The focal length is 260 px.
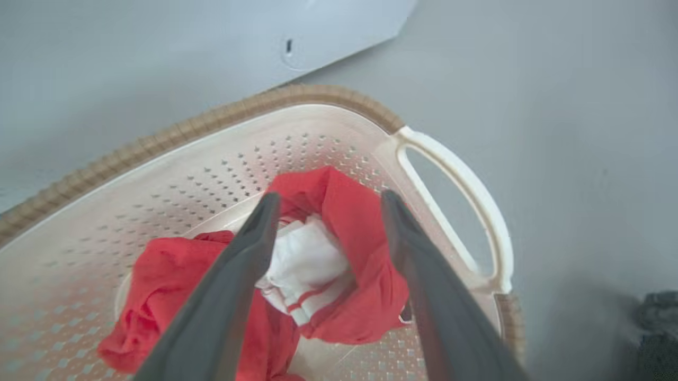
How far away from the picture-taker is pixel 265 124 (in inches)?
6.95

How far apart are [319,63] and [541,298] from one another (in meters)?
0.396

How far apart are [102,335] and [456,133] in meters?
0.406

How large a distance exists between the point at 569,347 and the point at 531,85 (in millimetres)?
351

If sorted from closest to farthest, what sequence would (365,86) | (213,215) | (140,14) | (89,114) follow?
(140,14) < (89,114) < (213,215) < (365,86)

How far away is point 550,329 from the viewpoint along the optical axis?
0.314m

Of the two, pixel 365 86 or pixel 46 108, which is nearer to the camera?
pixel 46 108

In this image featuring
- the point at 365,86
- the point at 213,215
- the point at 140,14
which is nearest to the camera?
the point at 140,14

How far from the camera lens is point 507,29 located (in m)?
0.372

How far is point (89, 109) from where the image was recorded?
18.7 cm

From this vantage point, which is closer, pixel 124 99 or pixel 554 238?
pixel 124 99

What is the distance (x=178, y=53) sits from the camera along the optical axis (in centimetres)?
18.3

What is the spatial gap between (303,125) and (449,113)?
22.6 cm

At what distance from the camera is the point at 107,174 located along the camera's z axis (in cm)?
14.3

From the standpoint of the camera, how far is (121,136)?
237 millimetres

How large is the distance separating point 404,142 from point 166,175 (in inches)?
6.41

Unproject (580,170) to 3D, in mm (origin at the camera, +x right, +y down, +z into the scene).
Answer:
(337, -18, 350)

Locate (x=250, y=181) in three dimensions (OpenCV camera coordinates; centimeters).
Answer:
(-8.1, -0.2, 24.6)

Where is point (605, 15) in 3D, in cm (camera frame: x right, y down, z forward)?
(44.5, -28.1, 40.2)

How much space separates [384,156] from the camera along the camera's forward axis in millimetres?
217

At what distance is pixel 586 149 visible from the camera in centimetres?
35.7

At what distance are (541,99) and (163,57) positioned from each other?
0.448 metres

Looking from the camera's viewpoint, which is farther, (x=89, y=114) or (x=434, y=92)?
(x=434, y=92)
